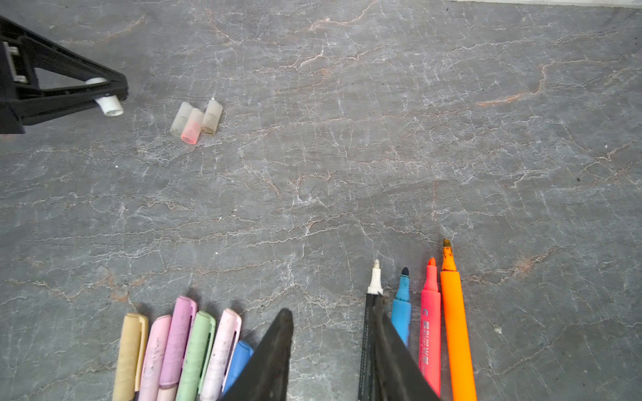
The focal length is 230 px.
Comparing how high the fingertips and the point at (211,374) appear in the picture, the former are higher.
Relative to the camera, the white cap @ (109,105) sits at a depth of 221 mm.
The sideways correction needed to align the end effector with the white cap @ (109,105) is 212 mm to the left.
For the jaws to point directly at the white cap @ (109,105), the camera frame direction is up.
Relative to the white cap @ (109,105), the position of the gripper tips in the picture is lower.
